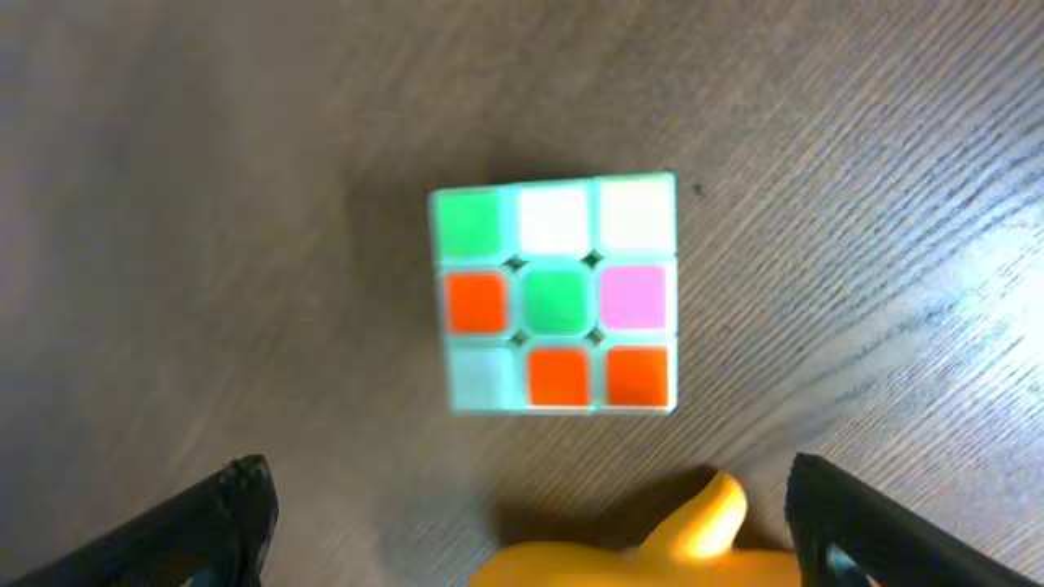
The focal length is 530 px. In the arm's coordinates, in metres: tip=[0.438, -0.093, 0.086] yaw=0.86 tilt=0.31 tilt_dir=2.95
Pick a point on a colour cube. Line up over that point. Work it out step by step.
Colour cube: pixel (557, 261)
Where the gripper would land: (541, 410)
Gap right in the picture: about 0.003 m
Gap up in the picture: about 0.037 m
Picture right, in the arm's axes = (cos(yaw), sin(yaw)) = (cos(0.86), sin(0.86)) = (0.652, 0.758)
Picture up, in the arm's axes = (-sin(yaw), cos(yaw)) = (-0.758, 0.652)
Move = gap right * picture right + gap up * picture up = 0.003 * (0.652, 0.758) + 0.037 * (-0.758, 0.652) = (-0.026, 0.026) m
New position = tip + move = (0.438, -0.093) + (-0.026, 0.026) = (0.412, -0.067) m
Distance to move = sqrt((-0.026)^2 + 0.026^2) = 0.037 m
Lined up to begin with (within 0.02 m)? 0.037 >= 0.02, so no
